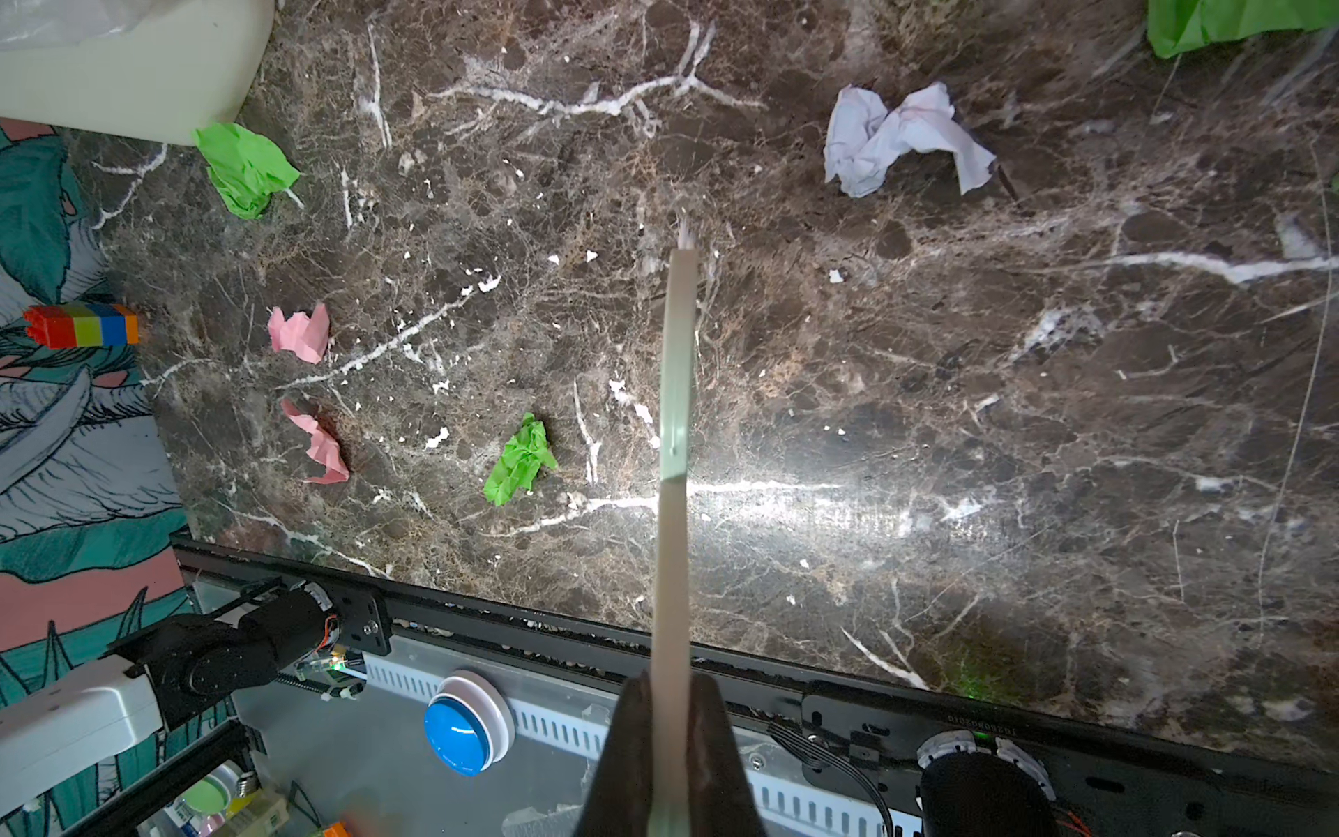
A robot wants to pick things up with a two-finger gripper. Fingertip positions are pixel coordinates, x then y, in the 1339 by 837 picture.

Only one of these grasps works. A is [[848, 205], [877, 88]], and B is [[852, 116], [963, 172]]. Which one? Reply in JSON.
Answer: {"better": "A", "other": "too_narrow"}

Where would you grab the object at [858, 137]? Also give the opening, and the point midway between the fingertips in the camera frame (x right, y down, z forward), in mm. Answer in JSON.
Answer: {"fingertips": [[895, 213], [918, 68]], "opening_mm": 56, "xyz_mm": [112, -126, 218]}

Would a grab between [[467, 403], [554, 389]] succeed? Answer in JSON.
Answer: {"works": false, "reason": "misses"}

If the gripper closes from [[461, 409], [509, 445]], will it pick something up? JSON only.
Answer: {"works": false, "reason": "misses"}

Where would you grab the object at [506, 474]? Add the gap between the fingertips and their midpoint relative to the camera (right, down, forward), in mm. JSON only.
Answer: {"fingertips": [[499, 438], [547, 489]], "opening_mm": 53, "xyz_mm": [-106, 21, 355]}

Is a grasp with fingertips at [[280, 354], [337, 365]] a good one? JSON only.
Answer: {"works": false, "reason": "slips"}

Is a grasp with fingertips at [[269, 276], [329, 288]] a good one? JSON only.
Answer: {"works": false, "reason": "misses"}

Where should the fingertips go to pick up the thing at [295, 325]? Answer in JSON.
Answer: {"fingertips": [[278, 294], [328, 382]]}

